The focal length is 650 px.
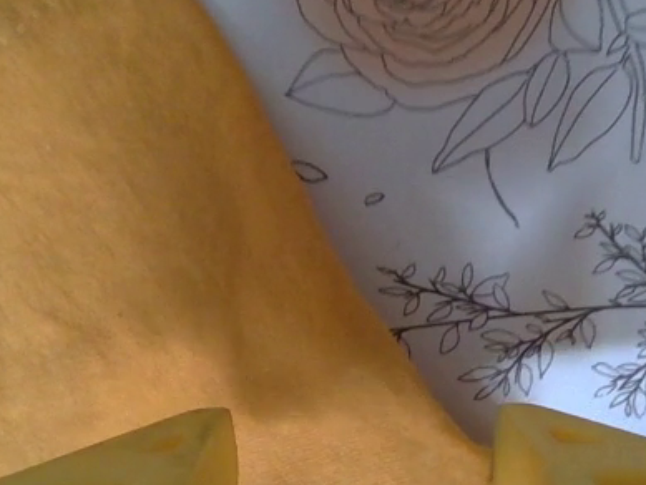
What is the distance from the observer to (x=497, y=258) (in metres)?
0.101

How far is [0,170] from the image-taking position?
107 millimetres

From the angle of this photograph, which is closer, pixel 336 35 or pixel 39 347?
pixel 336 35

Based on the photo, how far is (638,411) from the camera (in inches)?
4.14

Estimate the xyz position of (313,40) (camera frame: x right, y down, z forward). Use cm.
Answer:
(-0.1, -3.0, 9.4)

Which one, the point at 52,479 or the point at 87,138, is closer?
the point at 52,479

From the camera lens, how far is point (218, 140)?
0.100 meters

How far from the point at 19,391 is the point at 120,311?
25 millimetres

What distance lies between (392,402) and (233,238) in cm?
3.7

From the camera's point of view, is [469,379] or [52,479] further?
[469,379]

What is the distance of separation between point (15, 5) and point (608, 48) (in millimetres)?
89

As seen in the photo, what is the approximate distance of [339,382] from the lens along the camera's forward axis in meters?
0.107

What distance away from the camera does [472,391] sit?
0.108 metres

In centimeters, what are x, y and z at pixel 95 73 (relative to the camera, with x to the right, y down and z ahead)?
(-3.5, -2.6, 10.0)

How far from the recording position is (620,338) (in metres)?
0.102

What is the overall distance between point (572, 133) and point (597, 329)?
32 mm

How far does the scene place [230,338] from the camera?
10.9cm

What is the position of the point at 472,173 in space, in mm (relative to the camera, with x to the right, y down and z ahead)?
(23, -11, 97)

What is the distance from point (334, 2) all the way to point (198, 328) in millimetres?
57

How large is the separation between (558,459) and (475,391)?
0.034 meters

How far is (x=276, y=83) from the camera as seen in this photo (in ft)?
0.318
